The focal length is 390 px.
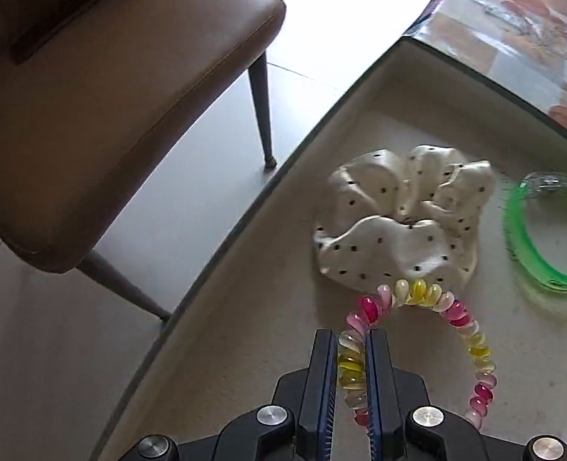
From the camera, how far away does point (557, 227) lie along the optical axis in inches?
7.63

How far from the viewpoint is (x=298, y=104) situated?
0.974m

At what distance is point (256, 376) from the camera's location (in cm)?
16.9

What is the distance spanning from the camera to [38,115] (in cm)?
40.5

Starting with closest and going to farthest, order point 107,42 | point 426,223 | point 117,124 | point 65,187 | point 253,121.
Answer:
point 426,223, point 65,187, point 117,124, point 107,42, point 253,121

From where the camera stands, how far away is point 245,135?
918 mm

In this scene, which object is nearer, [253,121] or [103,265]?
[103,265]

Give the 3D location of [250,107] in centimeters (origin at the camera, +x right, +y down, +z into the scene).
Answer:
(-9.2, -31.2, 95.2)

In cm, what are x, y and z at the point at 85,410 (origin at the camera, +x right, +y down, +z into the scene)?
(-44.4, 37.4, 68.9)

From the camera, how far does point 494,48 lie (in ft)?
0.869

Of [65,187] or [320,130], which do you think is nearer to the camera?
[320,130]

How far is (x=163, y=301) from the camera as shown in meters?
0.769

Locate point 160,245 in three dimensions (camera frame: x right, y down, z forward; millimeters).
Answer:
(-271, 30, 814)

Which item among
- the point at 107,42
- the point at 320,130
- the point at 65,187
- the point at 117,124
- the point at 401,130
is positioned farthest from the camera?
the point at 107,42

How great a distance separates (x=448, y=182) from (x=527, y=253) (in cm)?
6.8

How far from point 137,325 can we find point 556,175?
77.5 centimetres

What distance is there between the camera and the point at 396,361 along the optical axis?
169 millimetres

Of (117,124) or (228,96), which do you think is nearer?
(117,124)

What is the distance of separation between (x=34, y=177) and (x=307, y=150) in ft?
1.138

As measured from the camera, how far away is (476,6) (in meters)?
0.290

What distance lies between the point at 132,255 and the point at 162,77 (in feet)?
1.603

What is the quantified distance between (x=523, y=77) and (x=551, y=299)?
0.616 ft

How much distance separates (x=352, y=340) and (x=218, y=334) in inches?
3.03
